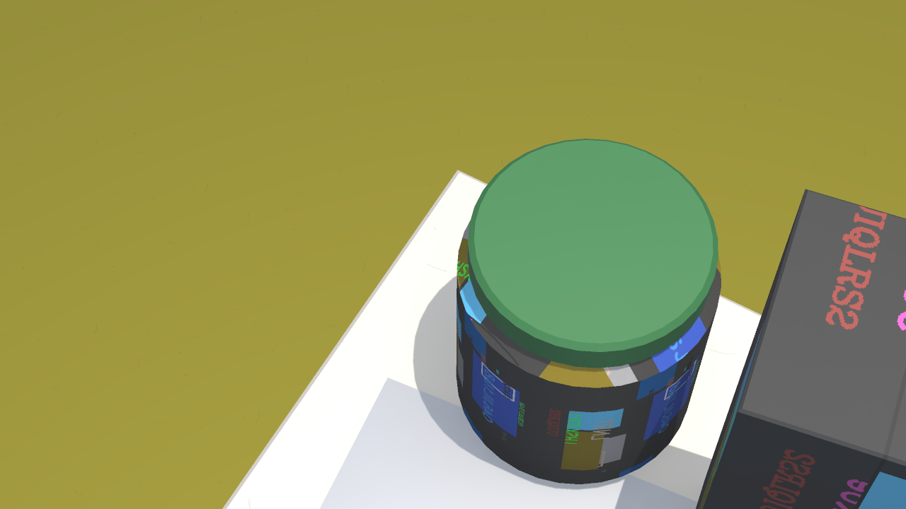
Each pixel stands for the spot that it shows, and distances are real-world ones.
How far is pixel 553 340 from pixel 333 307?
3.143ft

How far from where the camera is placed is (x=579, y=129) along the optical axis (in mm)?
1545

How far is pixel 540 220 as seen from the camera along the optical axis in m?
0.517

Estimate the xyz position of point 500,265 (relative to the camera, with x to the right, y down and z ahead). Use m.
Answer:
(0.015, 0.004, 0.508)

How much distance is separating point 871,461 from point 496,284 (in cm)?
15.6

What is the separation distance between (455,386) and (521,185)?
0.363 feet

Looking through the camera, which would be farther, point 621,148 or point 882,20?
point 882,20

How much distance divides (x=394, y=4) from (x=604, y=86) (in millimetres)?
234

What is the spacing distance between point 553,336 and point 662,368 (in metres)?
0.041

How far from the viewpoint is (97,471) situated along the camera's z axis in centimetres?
136.0

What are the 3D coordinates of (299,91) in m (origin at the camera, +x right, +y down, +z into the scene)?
(-0.152, -0.161, 1.569)

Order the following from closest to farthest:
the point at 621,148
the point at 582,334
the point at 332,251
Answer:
the point at 582,334
the point at 621,148
the point at 332,251

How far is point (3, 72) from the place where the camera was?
1581 millimetres

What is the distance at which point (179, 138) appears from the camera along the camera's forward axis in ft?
5.051

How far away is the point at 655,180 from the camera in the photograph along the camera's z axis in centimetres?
52.5

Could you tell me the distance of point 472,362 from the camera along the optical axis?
54.3cm

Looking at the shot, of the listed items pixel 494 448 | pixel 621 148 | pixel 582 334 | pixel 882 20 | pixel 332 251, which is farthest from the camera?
pixel 882 20

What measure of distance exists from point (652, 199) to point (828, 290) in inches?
5.02

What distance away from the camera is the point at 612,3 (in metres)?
1.627

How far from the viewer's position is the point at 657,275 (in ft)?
1.661

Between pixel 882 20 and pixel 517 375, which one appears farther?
pixel 882 20

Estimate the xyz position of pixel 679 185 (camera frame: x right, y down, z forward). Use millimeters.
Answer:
(75, -23, 524)
